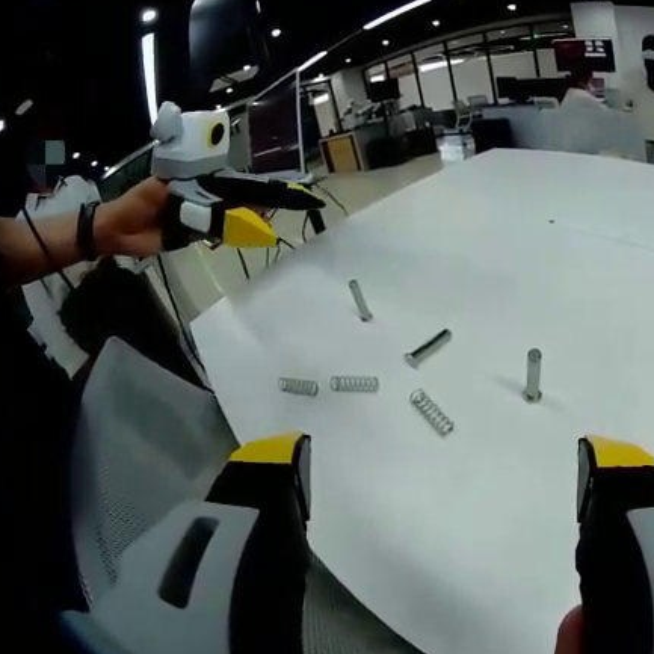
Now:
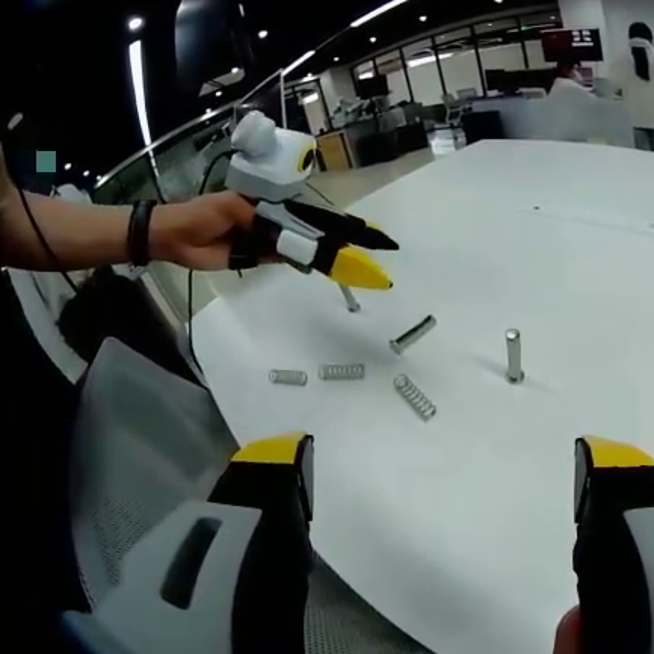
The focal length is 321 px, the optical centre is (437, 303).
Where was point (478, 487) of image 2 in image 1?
[494, 505]
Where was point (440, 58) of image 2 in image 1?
[451, 63]
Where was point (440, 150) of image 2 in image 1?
[449, 156]
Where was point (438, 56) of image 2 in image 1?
[450, 62]
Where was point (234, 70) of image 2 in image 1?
[246, 67]
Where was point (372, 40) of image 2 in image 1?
[384, 43]
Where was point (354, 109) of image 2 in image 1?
[364, 111]
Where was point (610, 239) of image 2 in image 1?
[625, 256]
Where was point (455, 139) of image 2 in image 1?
[464, 146]
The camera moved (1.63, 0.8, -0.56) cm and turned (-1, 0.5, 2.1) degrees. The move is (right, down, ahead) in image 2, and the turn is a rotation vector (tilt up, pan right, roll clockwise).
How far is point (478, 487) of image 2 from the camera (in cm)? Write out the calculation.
Match in image 1: (494, 505)
Lens distortion: too large to triangulate
Depth by eye ≈ 21.0 cm
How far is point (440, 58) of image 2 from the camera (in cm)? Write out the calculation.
Match in image 1: (451, 63)
Lens distortion: too large to triangulate
Depth by eye ≈ 470.8 cm
